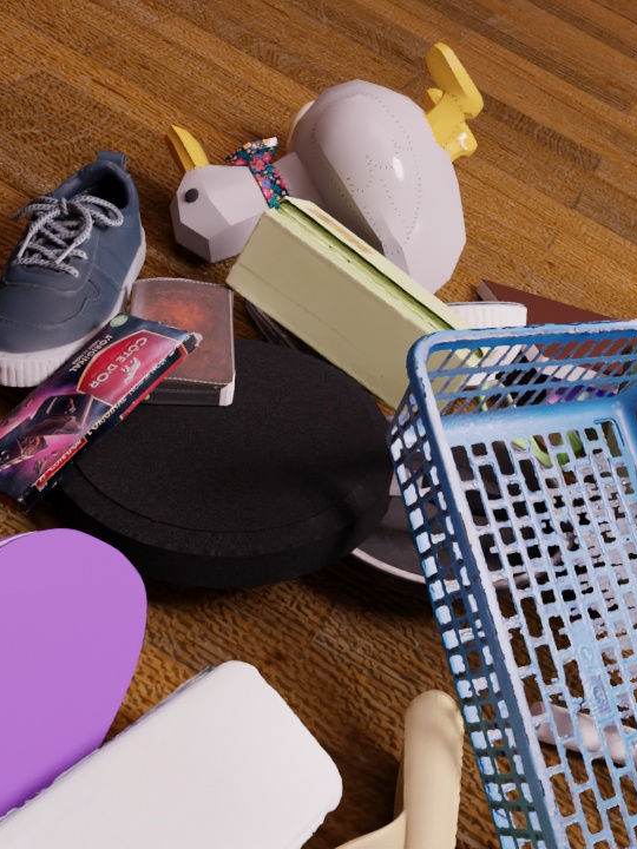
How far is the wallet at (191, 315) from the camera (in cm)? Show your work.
Opposite edges: (184, 278), (184, 405)
True size ~ 8.6 cm
Size in the image = 405 - 278 = 127 px
Focal length ~ 1080 px
Depth = focal length * true size / size in the image = 1080 * 8.6 / 127 = 73.1 cm
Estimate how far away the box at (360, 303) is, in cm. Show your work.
Opposite edges: (238, 253), (407, 384)
True size ~ 15.4 cm
Size in the image = sqrt((407 - 238)**2 + (384 - 253)**2) = 214 px
Depth = focal length * true size / size in the image = 1080 * 15.4 / 214 = 77.7 cm
